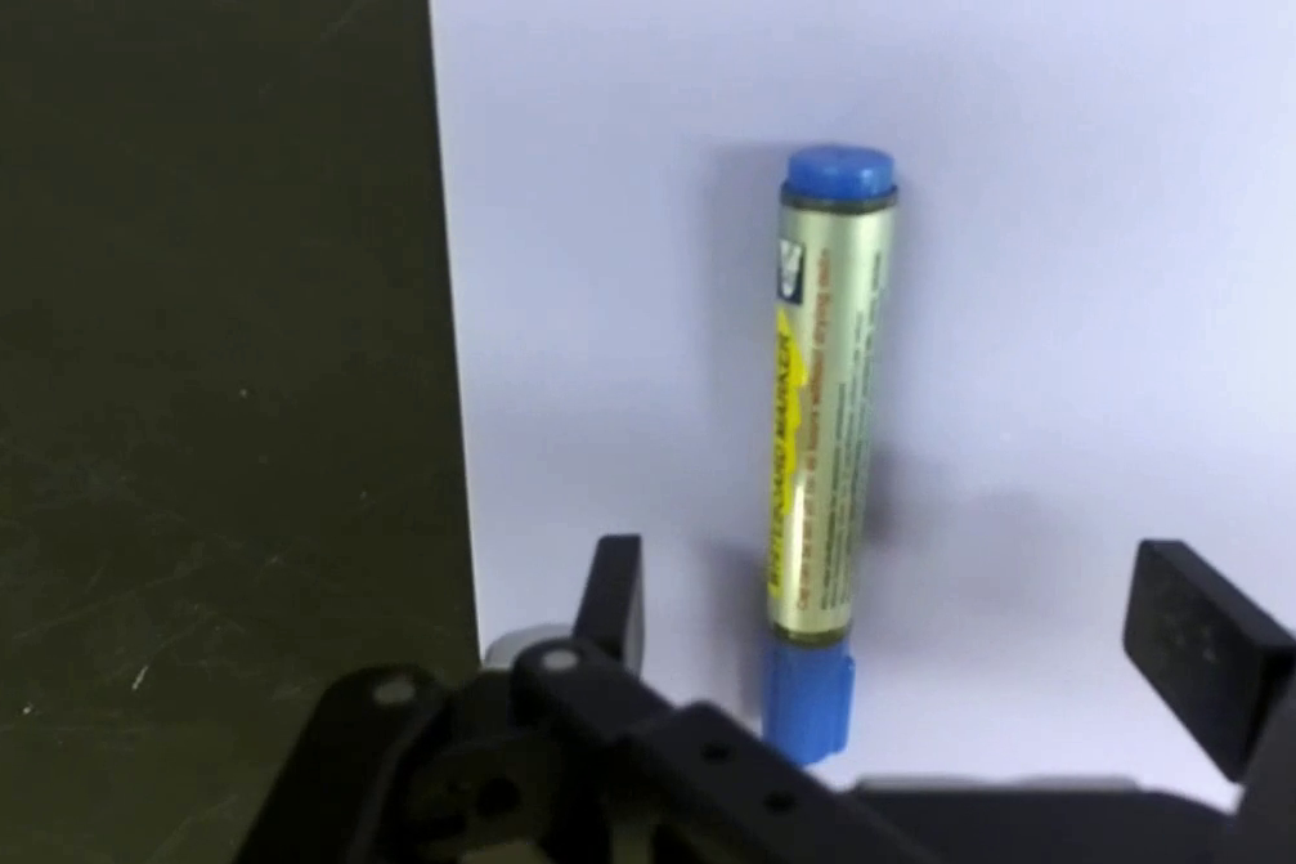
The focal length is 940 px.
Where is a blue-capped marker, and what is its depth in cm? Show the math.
Position in the image: (832, 412)
Edge pixels: (772, 451), (868, 460)
Size in the image = √((868 - 772)² + (460 - 451)²) = 96 px
Real size ≈ 1.9 cm
Depth = focal length × real size / size in the image = 940 × 1.9 / 96 = 18.6 cm
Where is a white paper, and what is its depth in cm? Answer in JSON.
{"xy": [1045, 322], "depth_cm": 17.9}
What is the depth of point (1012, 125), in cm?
16.1
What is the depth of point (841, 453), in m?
0.178
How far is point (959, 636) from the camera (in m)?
0.217
